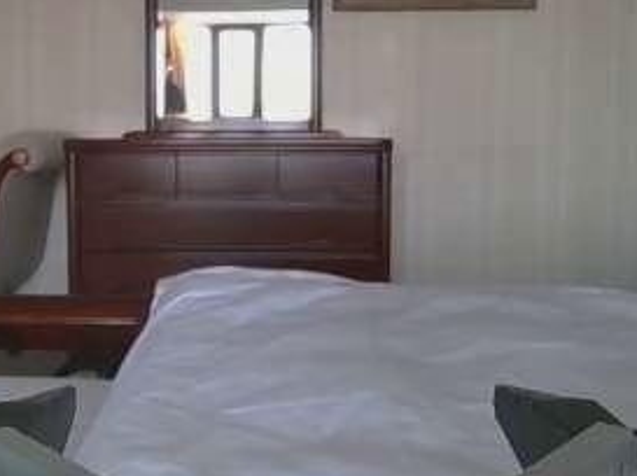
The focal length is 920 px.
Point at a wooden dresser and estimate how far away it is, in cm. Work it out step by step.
Position in the image: (157, 204)
Endpoints: (71, 214), (388, 214)
Span in pixels = 388 - 71 = 317 px
Real span ≈ 110.5 cm
Depth = focal length * real span / span in pixels = 920 * 110.5 / 317 = 320.7 cm
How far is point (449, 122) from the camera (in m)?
3.605
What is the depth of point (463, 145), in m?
3.608
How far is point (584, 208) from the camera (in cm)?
360.2
